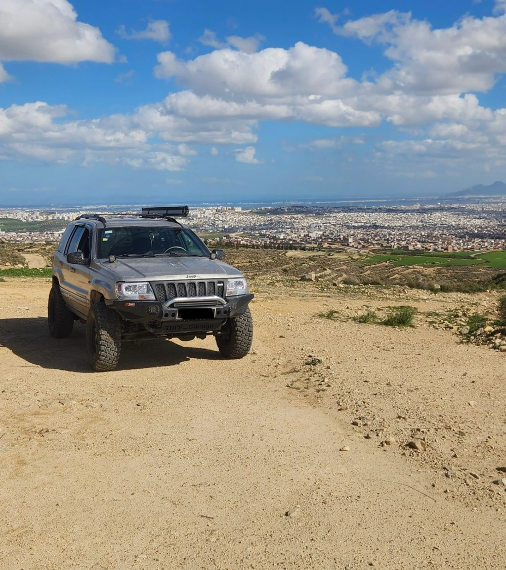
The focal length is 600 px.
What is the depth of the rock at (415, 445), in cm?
505.9
